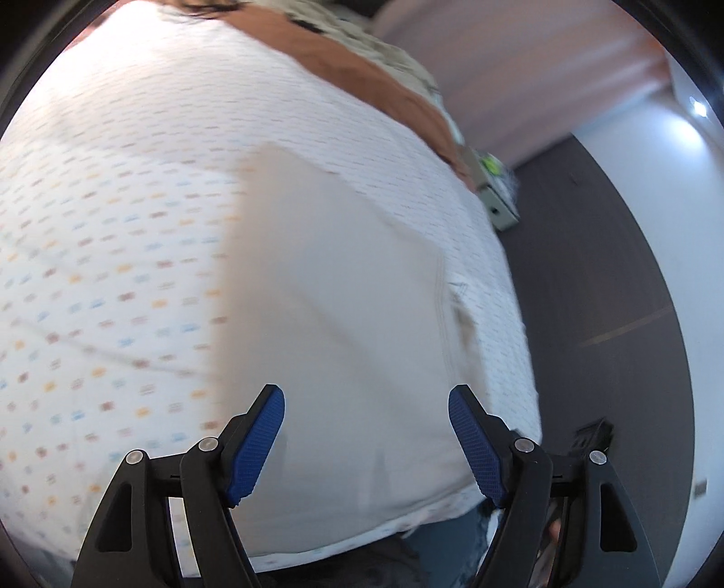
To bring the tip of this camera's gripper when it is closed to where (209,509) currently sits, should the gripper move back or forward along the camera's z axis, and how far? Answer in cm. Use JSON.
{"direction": "back", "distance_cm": 8.4}

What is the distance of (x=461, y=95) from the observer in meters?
1.18

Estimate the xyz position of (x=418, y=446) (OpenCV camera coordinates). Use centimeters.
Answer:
(6.6, 15.5, 29.4)

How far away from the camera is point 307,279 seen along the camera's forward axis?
27.9cm

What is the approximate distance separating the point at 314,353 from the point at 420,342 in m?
0.16

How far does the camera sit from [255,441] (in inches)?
3.23

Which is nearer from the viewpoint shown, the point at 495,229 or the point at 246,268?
the point at 246,268

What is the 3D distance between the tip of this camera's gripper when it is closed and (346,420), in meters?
0.13

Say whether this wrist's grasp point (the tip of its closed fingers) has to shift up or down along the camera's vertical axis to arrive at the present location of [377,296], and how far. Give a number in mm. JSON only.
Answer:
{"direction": "up", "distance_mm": 55}

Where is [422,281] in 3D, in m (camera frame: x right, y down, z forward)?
(0.090, -0.049, 0.408)

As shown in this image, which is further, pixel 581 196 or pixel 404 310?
pixel 581 196

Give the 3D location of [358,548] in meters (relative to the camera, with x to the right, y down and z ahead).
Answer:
(-0.004, 0.243, 0.212)

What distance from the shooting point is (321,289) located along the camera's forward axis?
284 mm

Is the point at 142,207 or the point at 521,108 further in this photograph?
the point at 521,108

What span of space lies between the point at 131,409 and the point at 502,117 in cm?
199.3

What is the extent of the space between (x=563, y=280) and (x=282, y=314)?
166.6 cm

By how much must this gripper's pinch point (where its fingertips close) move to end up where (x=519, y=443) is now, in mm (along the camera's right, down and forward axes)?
(49, 5, -61)

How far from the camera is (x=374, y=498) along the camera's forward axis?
0.23m

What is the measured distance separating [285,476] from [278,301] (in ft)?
0.51

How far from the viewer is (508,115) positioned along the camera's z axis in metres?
1.22

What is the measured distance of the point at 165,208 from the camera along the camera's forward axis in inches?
8.06

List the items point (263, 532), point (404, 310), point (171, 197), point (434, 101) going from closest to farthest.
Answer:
point (263, 532) → point (171, 197) → point (404, 310) → point (434, 101)

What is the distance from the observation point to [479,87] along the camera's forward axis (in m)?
1.10

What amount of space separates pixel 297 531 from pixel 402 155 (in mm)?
737

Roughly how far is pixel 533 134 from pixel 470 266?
1601mm

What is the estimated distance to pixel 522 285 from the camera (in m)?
1.54

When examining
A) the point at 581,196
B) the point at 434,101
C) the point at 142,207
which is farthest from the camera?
the point at 581,196
